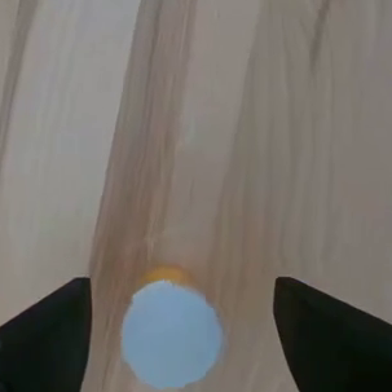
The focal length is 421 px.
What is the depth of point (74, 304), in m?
0.09
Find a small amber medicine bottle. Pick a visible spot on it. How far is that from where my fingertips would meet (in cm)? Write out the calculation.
Where the fingertips would meet: at (185, 298), depth ~ 11.0 cm
Small amber medicine bottle: at (171, 331), depth ~ 10.8 cm
Forward = object depth - fingertip depth = 10.8 - 11.0 = -0.2 cm
Right of the fingertips ~ -0.4 cm
Down from the fingertips ~ 0.9 cm
Straight-line distance = sqrt(forward**2 + right**2 + down**2) = sqrt((-0.2)**2 + (-0.4)**2 + 0.9**2) = 1.0 cm
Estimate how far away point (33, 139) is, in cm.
16.7
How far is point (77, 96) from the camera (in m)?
0.17
